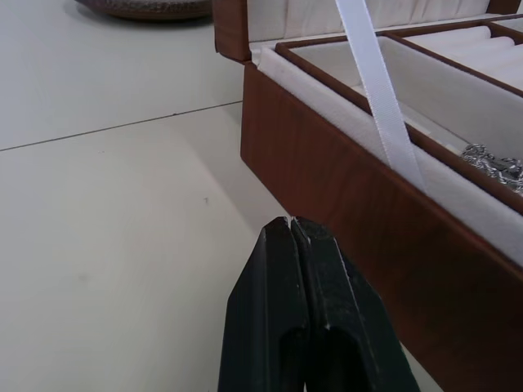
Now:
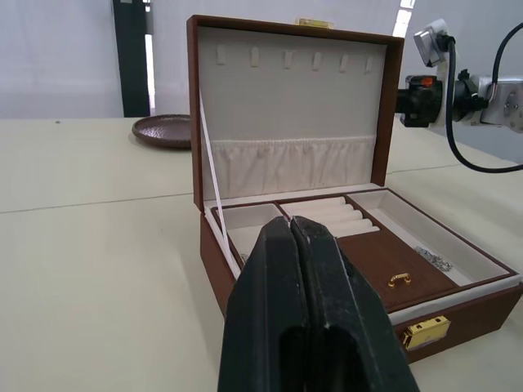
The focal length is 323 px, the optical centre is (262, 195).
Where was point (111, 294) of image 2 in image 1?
[88, 286]
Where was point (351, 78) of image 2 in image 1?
out of view
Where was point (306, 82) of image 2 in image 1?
out of view
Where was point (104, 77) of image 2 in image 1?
out of view
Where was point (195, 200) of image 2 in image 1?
[228, 49]
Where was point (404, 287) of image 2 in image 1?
out of view
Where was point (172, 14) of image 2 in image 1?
out of view
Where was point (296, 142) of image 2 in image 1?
out of view
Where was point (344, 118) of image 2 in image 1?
out of view
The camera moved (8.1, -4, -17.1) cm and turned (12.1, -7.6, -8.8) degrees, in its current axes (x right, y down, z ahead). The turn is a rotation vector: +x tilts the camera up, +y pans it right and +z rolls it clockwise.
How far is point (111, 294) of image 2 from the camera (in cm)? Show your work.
Match in image 1: (88, 286)
Lens distortion: small
Without the rotation = (88, 286) rotated by (-12.1, 7.6, 8.8) degrees = (112, 331)
Shift in y = 331 − 294 = 37 px
Pixels from centre = 331 − 195 = 136 px
Depth = (focal length × move down − pixels from centre × move ahead) ÷ shift = (323 × (-4) − 136 × (-17.1)) ÷ 37 = (-1292 − (-2325.6)) ÷ 37 = 1033.6 ÷ 37 = 27.9 cm
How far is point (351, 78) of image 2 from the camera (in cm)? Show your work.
Match in image 1: out of view, so can't triangulate
Depth by eye ≈ 36.1 cm
